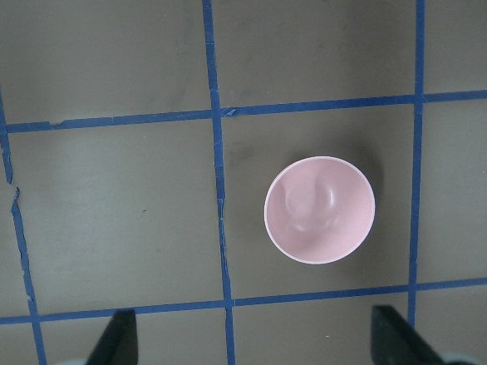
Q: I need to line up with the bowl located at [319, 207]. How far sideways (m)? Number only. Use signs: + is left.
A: -0.102
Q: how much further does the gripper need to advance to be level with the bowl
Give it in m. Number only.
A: 0.305
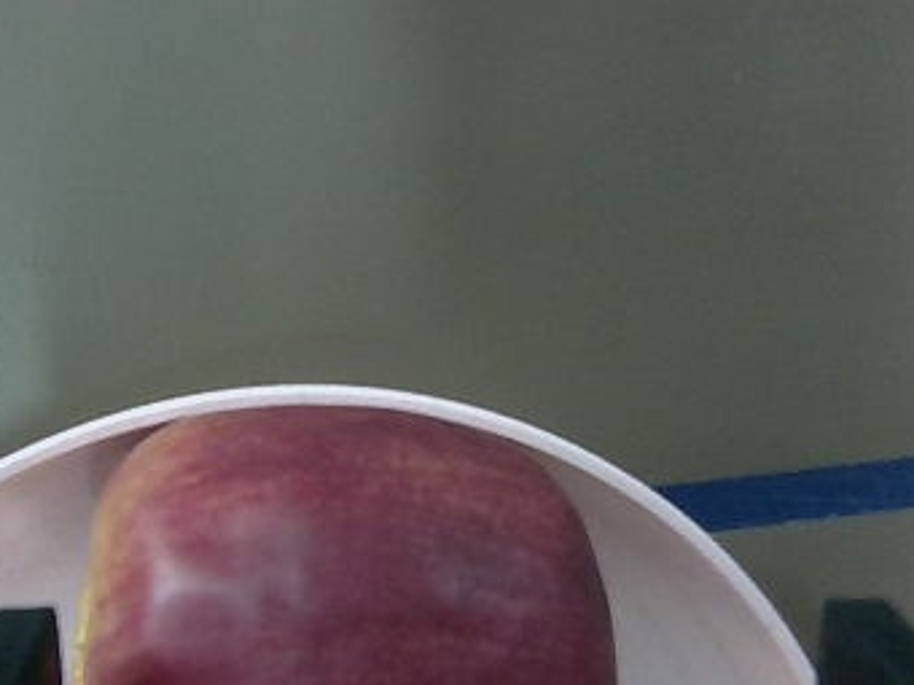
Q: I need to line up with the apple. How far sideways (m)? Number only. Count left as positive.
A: +0.012
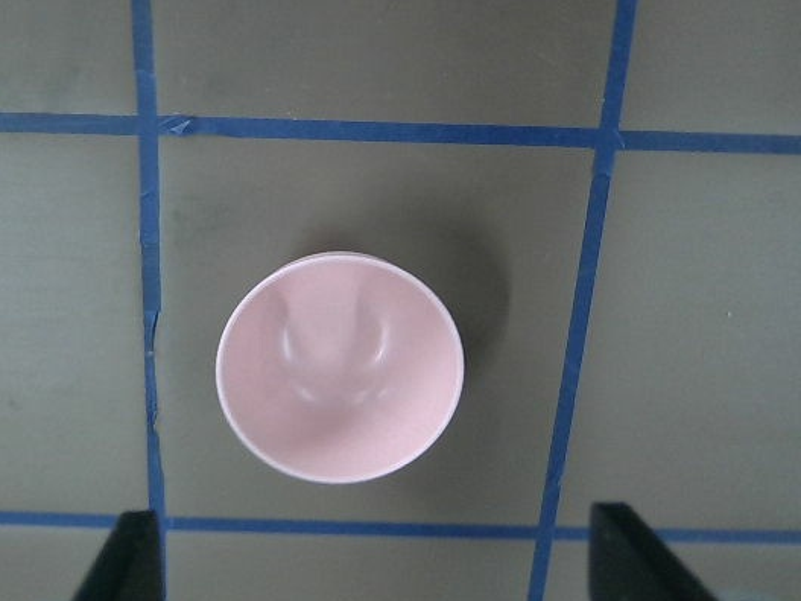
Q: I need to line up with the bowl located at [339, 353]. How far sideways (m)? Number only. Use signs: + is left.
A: +0.002
